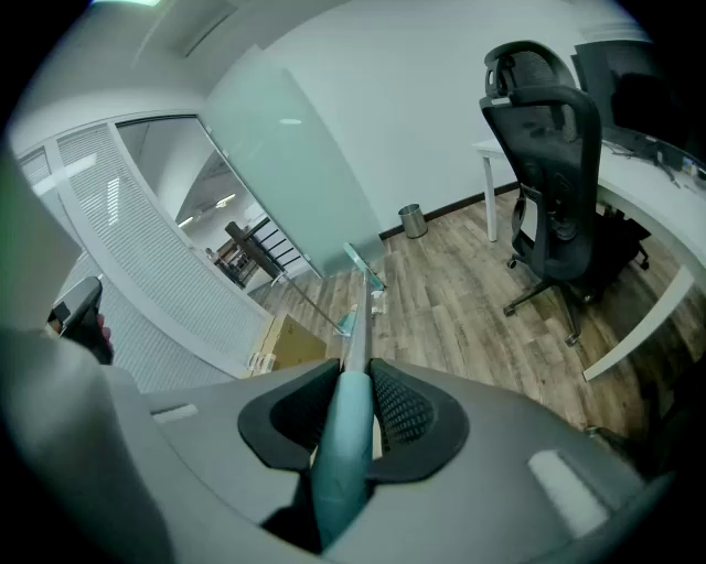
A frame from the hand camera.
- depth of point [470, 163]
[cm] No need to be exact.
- 129cm.
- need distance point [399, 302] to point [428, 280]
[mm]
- 280mm.
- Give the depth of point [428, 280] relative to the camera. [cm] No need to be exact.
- 121cm.
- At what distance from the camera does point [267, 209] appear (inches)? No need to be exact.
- 60in.
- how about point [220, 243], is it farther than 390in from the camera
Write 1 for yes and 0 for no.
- 0
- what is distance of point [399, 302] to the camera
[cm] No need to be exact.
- 120cm.
